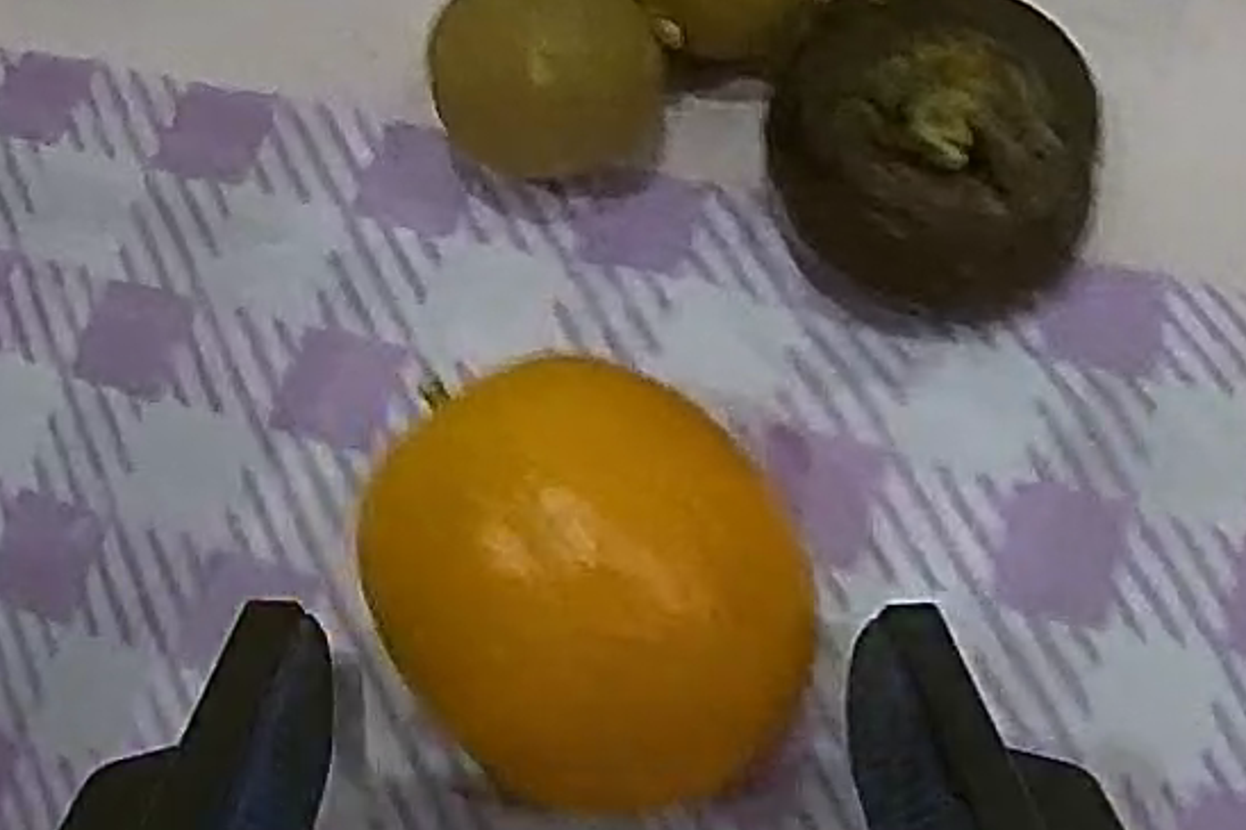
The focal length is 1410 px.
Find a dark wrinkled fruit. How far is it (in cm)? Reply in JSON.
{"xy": [931, 137], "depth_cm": 12.7}
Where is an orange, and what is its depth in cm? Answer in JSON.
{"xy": [590, 578], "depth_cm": 10.7}
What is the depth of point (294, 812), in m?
0.101
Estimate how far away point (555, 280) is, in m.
0.149
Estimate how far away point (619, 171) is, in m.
0.154
